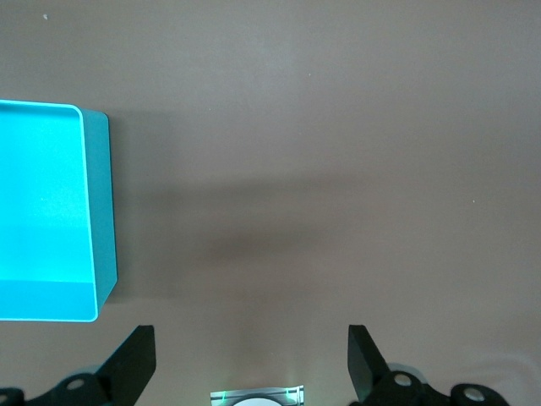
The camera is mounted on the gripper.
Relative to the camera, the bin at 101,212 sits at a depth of 0.488 m.
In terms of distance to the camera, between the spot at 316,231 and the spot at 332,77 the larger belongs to the spot at 316,231.
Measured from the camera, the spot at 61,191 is 0.532 m away.
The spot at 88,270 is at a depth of 0.576 m.
